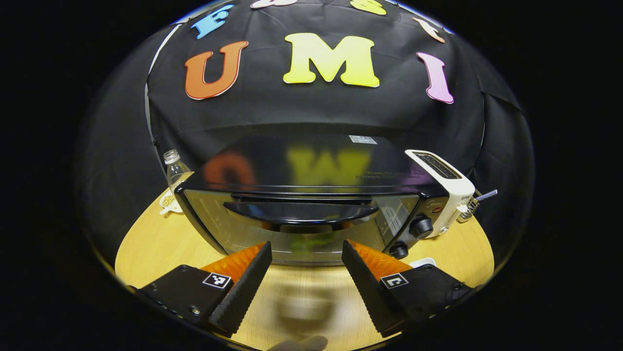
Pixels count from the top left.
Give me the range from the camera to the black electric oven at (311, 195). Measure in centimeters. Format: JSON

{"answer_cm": 12.3}

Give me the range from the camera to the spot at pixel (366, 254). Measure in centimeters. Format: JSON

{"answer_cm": 11.2}

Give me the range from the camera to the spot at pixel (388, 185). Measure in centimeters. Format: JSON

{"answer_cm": 13.1}

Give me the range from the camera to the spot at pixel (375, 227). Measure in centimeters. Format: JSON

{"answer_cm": 14.8}

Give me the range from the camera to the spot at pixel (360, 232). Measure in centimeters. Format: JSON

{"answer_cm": 15.3}

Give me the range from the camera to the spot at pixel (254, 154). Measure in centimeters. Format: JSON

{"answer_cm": 19.3}

